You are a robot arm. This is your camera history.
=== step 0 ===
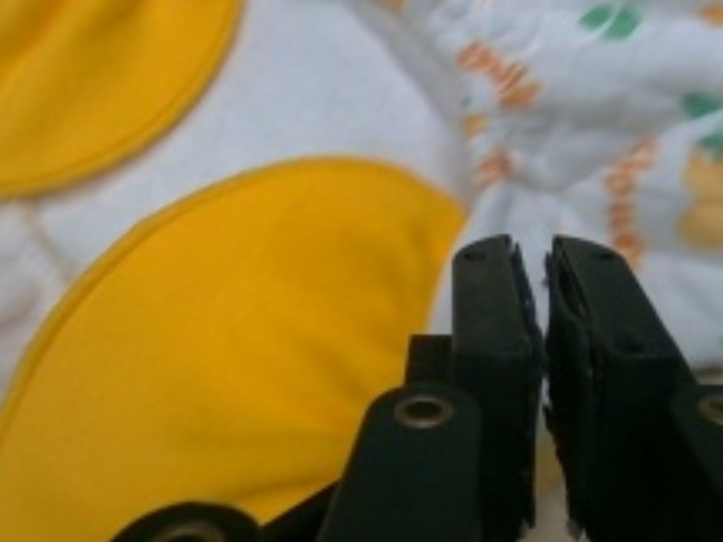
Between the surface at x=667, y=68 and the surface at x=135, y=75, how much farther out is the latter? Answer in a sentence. I'd say 3.8 centimeters.
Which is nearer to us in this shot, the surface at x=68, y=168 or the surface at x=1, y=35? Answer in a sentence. The surface at x=68, y=168 is the nearer one.
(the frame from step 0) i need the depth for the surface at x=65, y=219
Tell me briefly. Roughly 14.5 centimeters from the viewpoint.
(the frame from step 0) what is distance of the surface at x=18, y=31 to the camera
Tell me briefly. Somewhere near 17.7 centimeters.
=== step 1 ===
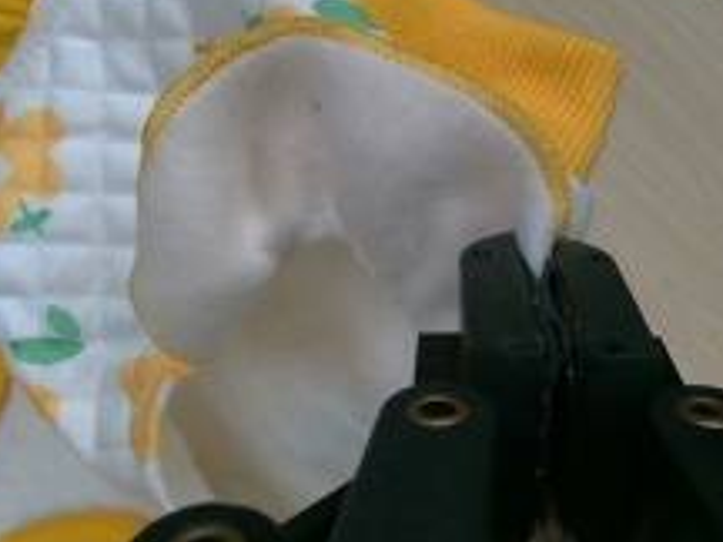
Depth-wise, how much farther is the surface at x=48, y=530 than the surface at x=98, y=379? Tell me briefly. By about 6.4 centimeters.
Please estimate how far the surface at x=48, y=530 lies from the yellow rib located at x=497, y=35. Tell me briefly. Roughly 18.7 centimeters in a straight line.
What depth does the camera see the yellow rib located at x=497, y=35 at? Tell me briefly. Estimated at 11.4 centimeters.
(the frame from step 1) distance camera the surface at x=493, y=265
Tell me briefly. Maybe 9.0 centimeters.
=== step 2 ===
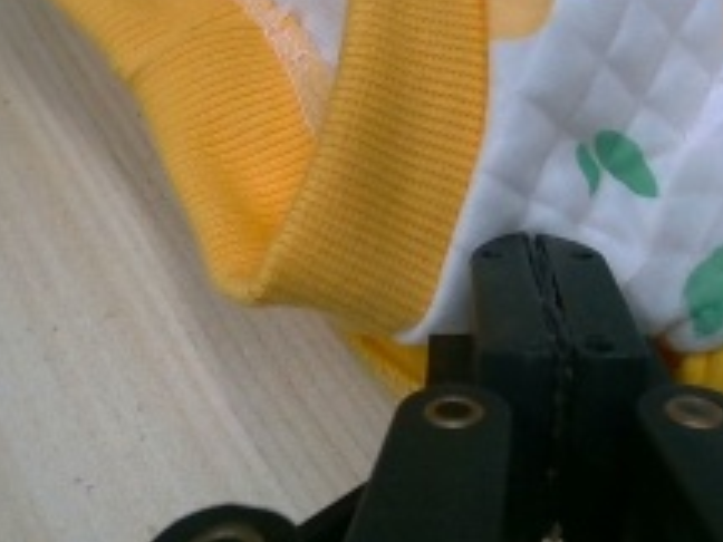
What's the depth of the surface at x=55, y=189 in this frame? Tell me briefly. Around 14.4 centimeters.
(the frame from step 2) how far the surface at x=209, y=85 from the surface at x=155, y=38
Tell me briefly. Just about 1.0 centimeters.
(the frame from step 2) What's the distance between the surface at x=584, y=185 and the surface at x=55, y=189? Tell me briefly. Estimated: 10.0 centimeters.
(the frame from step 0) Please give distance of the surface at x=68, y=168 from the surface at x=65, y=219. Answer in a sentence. I'd say 1.1 centimeters.
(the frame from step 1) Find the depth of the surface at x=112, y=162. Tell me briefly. 15.8 centimeters.
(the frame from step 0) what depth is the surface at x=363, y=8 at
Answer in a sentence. That's 16.4 centimeters.
